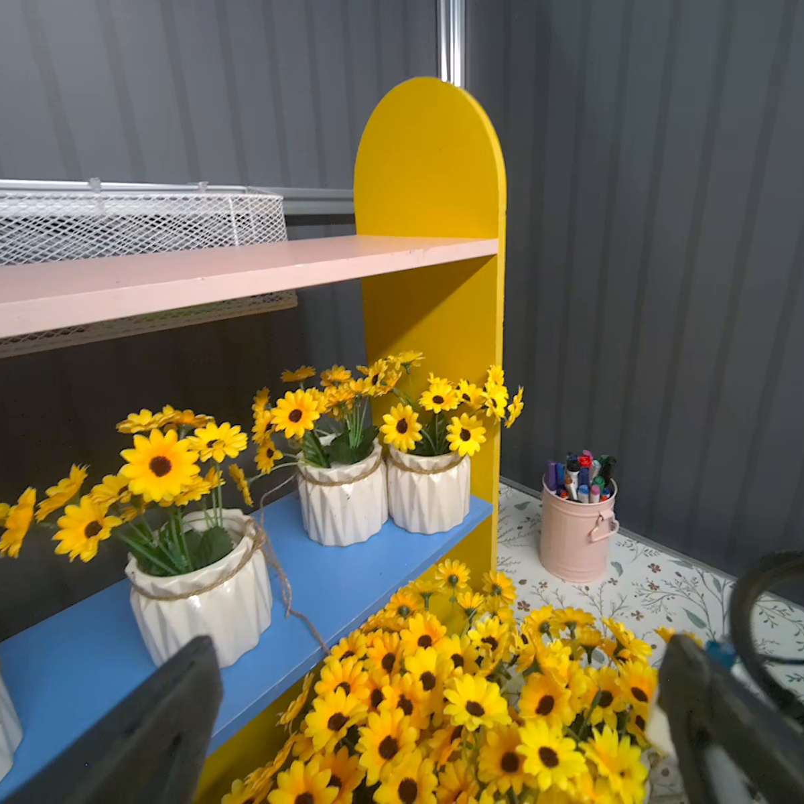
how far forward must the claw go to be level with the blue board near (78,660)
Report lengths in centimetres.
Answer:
16.0 centimetres forward.
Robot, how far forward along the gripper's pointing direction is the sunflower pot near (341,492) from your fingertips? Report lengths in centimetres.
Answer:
28.6 centimetres or so.
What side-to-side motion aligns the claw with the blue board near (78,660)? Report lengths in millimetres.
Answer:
It comes to 274 millimetres to the left.
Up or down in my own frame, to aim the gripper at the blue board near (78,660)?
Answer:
In the end effector's frame, the vertical direction toward the blue board near (78,660) is down.
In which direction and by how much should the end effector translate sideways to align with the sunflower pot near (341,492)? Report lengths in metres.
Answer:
For the sunflower pot near (341,492): 0.092 metres to the left.
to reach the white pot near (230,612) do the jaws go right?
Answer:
No
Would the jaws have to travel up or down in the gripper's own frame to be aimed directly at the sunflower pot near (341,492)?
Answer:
In gripper coordinates, the vertical direction toward the sunflower pot near (341,492) is down.
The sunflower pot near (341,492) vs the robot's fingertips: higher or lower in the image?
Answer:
The sunflower pot near (341,492) is higher in the image.
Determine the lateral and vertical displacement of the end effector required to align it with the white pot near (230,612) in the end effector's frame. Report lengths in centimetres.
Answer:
In the gripper's frame, pointing the fingers straight at the white pot near (230,612) calls for a shift of 14.9 centimetres to the left and 18.5 centimetres down.
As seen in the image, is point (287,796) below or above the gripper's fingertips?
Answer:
In the image, point (287,796) is below the gripper's fingertips.
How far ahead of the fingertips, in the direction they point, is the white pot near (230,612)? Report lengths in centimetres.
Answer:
That'd be 16.2 centimetres.
